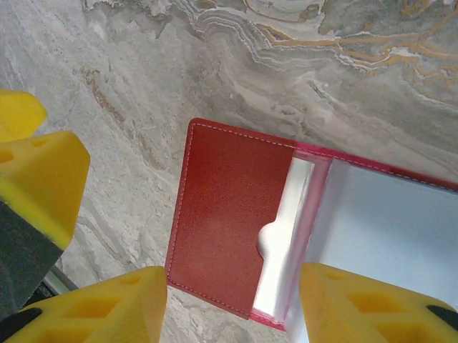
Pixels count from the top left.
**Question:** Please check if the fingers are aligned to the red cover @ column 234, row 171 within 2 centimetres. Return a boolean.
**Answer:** true

